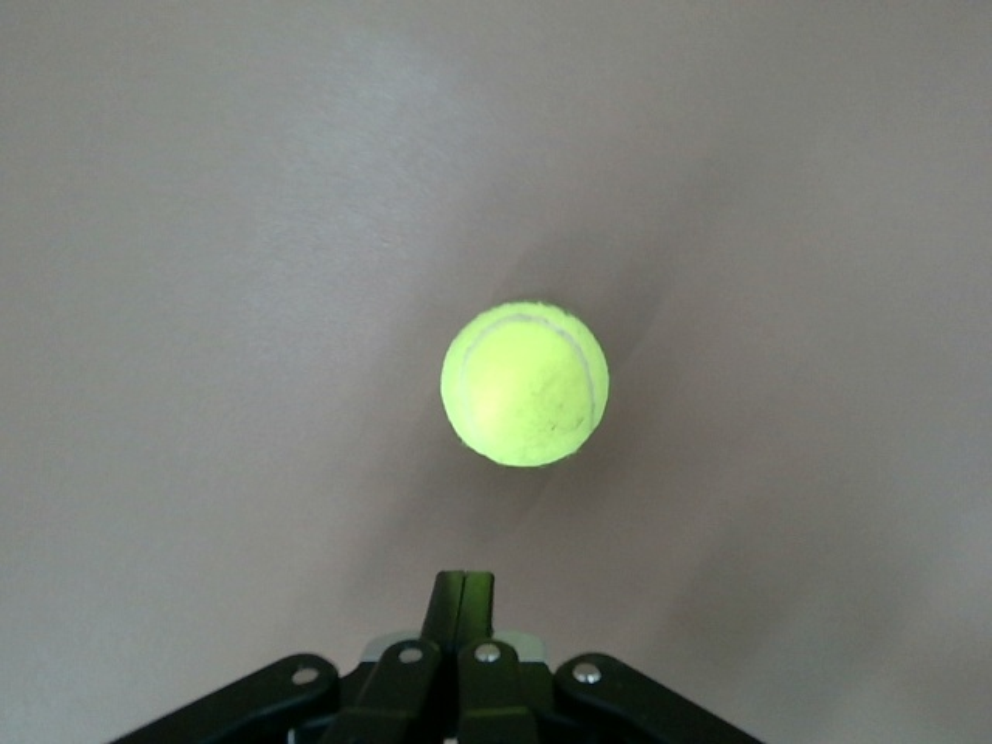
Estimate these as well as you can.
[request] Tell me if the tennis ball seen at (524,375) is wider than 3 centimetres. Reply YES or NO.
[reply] YES.
